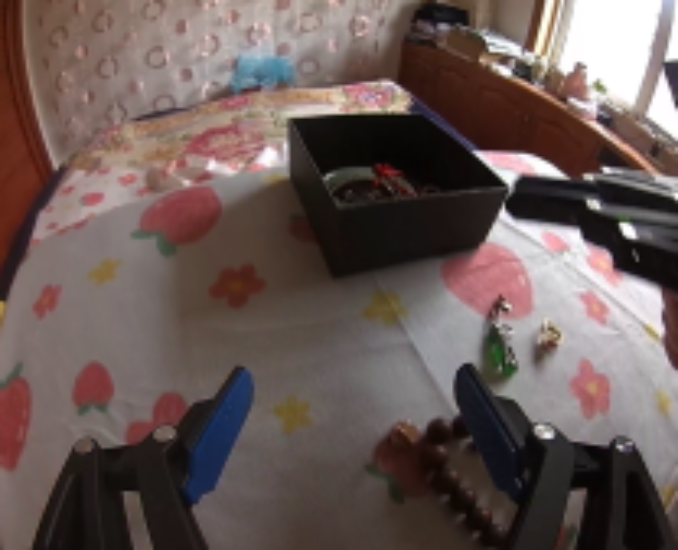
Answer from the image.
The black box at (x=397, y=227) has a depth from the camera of 17.8cm.
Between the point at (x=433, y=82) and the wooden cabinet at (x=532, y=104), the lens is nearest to the wooden cabinet at (x=532, y=104).
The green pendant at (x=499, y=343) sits 17.0cm from the camera.
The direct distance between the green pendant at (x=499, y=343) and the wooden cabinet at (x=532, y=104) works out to 145.1cm.
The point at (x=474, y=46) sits 122.2cm from the camera.
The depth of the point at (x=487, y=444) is 7.7cm.
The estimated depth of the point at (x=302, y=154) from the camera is 20.2cm.
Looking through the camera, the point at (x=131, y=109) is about 139.1cm away.
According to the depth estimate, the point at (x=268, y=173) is 27.2cm from the camera.
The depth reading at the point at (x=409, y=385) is 15.4cm.
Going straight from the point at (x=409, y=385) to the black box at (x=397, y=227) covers 8.9cm.
